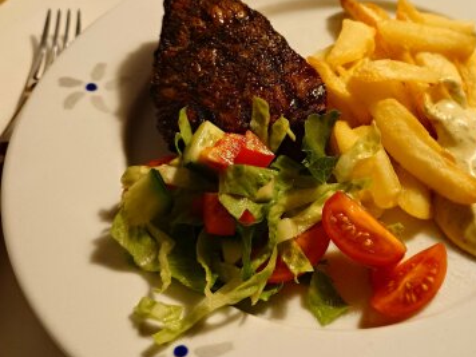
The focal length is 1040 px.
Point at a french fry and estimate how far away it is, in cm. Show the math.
Pixel: (424, 154)
Opposite edges: (373, 106), (475, 202)
Apparent size = √((475 − 373)² + (202 − 106)²) = 140 px
Actual size ≈ 5.8 cm
Depth = focal length × actual size ÷ apparent size = 1040 × 5.8 ÷ 140 = 43.1 cm
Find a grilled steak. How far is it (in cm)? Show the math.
Pixel: (226, 64)
Opposite edges: (161, 36), (325, 107)
Apparent size = √((325 − 161)² + (107 − 36)²) = 179 px
Actual size ≈ 7.9 cm
Depth = focal length × actual size ÷ apparent size = 1040 × 7.9 ÷ 179 = 45.9 cm
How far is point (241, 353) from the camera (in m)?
0.386
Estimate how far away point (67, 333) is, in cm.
38.2
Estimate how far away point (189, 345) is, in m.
0.387
